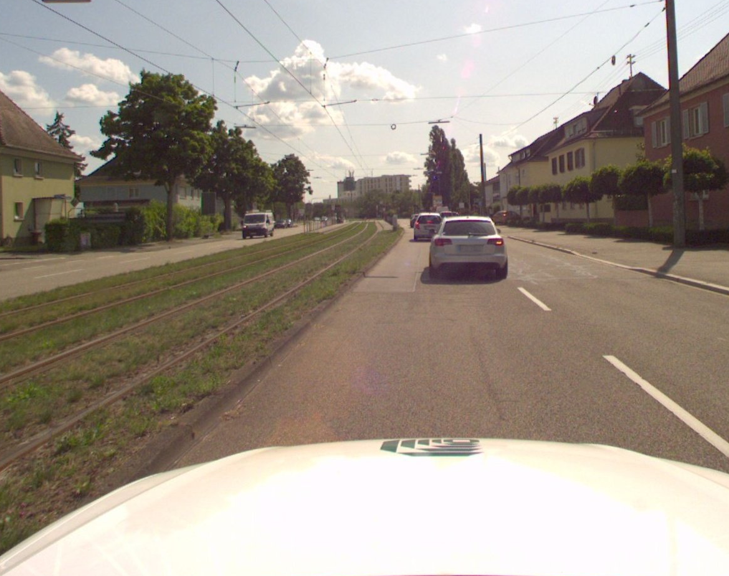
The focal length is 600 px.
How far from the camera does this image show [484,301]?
10309 millimetres

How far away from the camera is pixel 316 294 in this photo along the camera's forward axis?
11.5 meters

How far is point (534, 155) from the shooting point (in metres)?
62.8

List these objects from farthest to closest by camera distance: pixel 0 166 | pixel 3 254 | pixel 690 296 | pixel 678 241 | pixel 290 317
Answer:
pixel 0 166 > pixel 3 254 > pixel 678 241 > pixel 690 296 > pixel 290 317

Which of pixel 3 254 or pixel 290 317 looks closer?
pixel 290 317

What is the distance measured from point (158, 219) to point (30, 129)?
34.6 ft

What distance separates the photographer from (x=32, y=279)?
1963cm

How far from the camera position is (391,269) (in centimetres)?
1661

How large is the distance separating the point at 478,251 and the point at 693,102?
19.9 m

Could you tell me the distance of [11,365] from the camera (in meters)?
7.09

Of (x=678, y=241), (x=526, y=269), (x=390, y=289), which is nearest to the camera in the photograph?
(x=390, y=289)

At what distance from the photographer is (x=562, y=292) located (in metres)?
11.2

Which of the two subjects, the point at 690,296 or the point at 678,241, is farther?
the point at 678,241

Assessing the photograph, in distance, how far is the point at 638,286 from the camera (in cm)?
1173

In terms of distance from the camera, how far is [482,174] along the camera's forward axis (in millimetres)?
70317

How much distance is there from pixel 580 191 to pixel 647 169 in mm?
9567

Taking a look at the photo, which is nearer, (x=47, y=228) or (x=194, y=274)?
(x=194, y=274)

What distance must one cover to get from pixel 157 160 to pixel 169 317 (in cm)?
4034

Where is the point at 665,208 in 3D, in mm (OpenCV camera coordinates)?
(16027, -4119, 30326)

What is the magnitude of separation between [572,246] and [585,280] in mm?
11283

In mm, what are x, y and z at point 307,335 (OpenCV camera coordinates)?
(-677, 559, 7908)

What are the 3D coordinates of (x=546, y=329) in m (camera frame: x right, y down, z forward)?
(2.40, 0.52, 7.77)

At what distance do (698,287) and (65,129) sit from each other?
84.9 metres
